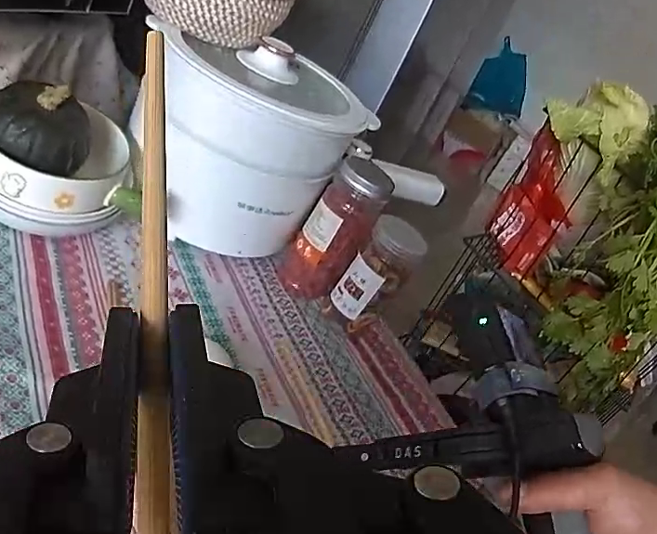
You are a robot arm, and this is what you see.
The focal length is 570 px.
Does the spot at [294, 81] sit beyond the 240 mm mark from the camera? Answer yes or no. -> Yes.
Which one is more distant from the lens: the spot at [446, 526] or the spot at [5, 139]? -> The spot at [5, 139].
At what distance from the camera does the spot at [375, 77] appear, in millimetres? -> 777 mm.
The spot at [371, 69] is how far from the camera, in millimetres? -> 777 mm.
The spot at [375, 77] is how far from the spot at [485, 114], in millimetres? -> 2228 mm.
Check if the spot at [282, 290] is closer to camera than the spot at [485, 114]. Answer yes or no. -> Yes.
